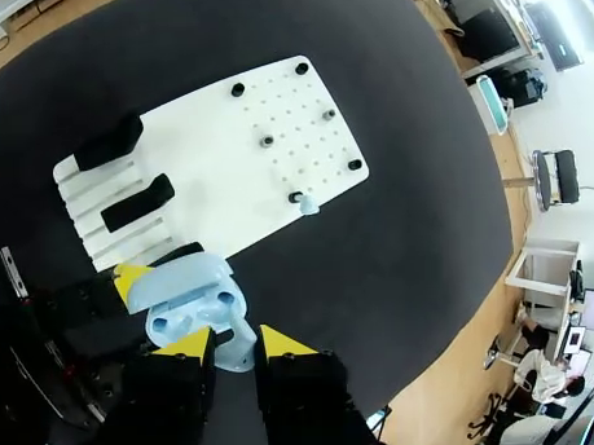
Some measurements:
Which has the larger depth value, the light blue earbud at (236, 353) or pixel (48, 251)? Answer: Pixel (48, 251)
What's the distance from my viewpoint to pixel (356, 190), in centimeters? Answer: 30.3cm
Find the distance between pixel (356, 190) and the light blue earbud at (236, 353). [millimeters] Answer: 236mm
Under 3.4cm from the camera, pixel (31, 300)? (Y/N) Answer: N
